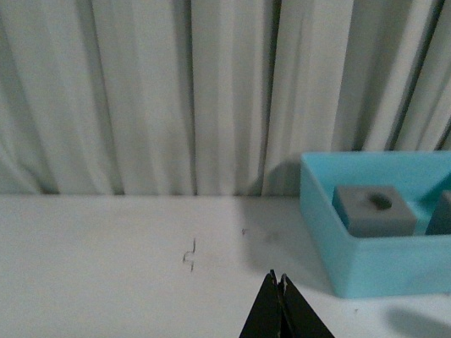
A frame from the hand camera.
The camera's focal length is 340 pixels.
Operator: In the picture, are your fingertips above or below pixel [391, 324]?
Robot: above
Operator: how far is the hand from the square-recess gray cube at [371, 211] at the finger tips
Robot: ~36.7 centimeters
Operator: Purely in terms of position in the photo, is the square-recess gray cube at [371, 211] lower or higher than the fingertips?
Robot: higher
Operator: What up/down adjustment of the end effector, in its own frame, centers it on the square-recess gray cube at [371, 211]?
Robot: 15.2 centimeters down
